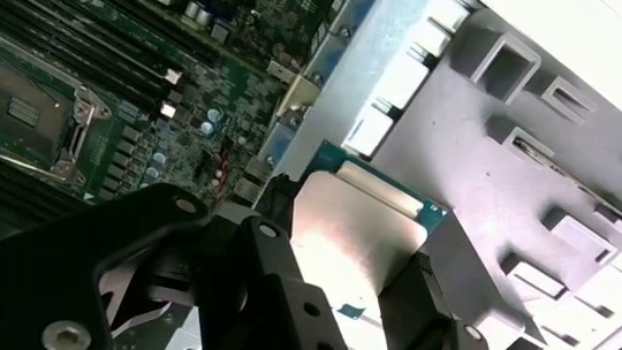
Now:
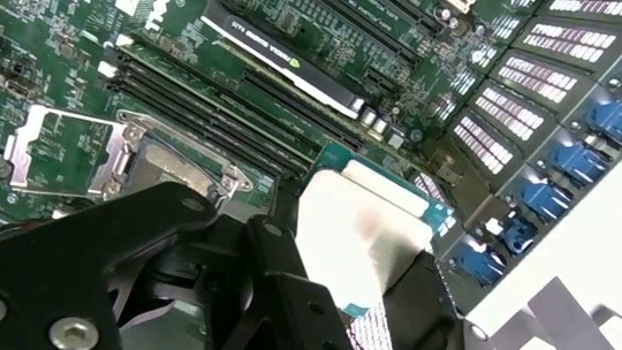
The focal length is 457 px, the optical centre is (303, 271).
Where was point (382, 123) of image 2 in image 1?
[203, 13]
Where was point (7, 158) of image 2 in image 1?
out of view
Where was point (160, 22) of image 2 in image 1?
out of view
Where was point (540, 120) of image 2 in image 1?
out of view
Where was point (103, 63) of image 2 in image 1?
out of view
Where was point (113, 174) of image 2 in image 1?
out of view
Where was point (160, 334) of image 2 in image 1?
hidden
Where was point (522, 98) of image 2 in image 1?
out of view
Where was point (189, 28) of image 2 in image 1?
out of view
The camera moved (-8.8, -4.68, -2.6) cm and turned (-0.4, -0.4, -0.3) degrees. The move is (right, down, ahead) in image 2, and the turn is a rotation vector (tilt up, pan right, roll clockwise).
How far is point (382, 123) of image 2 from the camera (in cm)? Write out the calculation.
Match in image 1: (203, 13)
Lens distortion: small
Corrected for the turn = (203, 13) rotated by (0.4, 0.4, 0.3) degrees = (207, 9)
Parallax in x = 207 - 382 = -175 px
Pixels from centre = 207 - 303 = -96 px
Depth = (focal length · move right - pixels from centre · move ahead) / parallax = (457 · (-8.8) - (-96) · (-2.6)) / (-175) = (-4021.6 - 249.6) / (-175) = -4271.2 / (-175) = 24.4 cm
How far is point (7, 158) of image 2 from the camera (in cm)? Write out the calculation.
Match in image 1: out of view, so can't triangulate
Depth ≈ 26.2 cm
